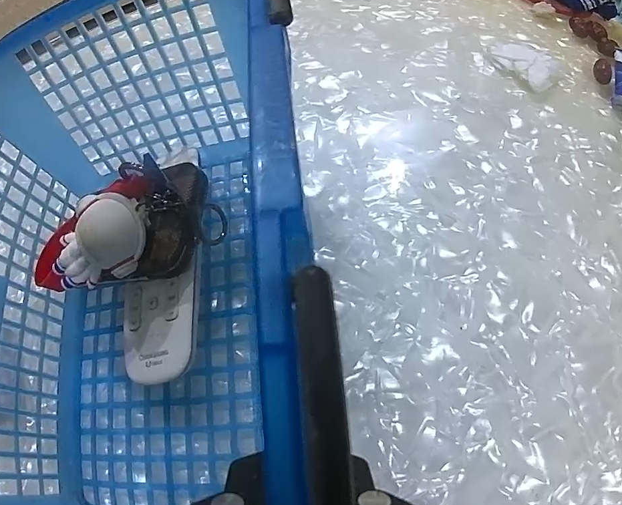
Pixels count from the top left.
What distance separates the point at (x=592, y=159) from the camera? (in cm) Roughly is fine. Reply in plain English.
Depth: 25 cm.

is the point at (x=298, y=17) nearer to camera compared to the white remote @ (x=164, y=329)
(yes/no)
No.

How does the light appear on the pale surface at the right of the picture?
The light produces many bright, glossy reflections across the surface.

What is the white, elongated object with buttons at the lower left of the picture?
It is a remote control.

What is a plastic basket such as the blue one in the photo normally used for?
It is normally used for holding, storing or carrying items.

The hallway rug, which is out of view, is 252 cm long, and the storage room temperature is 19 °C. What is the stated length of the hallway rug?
The stated length of the hallway rug is 252 cm.

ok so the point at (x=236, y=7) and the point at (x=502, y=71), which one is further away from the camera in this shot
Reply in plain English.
It would be the point at (x=502, y=71).

